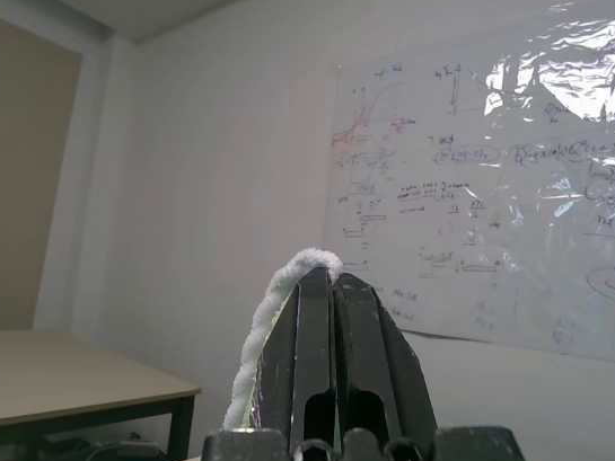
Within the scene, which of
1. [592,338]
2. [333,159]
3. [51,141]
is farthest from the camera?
[51,141]

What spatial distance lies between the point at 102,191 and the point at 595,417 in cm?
205.4

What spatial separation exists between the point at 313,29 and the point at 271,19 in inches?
8.87

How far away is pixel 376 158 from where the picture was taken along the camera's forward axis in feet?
4.170

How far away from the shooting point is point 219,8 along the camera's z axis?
1831 millimetres

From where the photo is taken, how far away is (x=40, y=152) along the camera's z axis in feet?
6.484

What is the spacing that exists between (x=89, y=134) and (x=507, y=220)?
1937mm

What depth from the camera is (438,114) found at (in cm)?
117.7

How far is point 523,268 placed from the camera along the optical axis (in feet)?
3.305

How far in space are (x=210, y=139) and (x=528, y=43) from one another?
1129 millimetres

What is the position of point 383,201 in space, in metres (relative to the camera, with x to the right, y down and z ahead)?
(0.207, -0.077, 1.239)

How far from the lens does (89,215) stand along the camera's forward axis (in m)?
2.066

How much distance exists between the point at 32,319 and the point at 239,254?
1.142 metres

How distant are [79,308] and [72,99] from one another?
3.297ft

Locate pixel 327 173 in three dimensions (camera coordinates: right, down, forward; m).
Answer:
(0.061, -0.172, 1.373)

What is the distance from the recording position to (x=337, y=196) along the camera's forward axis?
1333mm

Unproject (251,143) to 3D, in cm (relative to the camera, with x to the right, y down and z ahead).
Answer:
(-20.3, -30.8, 160.0)

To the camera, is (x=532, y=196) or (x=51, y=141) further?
(x=51, y=141)

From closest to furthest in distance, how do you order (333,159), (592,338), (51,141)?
(592,338) < (333,159) < (51,141)

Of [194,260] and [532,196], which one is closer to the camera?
[532,196]

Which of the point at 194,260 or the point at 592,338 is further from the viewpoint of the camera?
the point at 194,260

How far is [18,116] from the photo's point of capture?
190.8 cm

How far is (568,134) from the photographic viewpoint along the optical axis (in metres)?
0.996
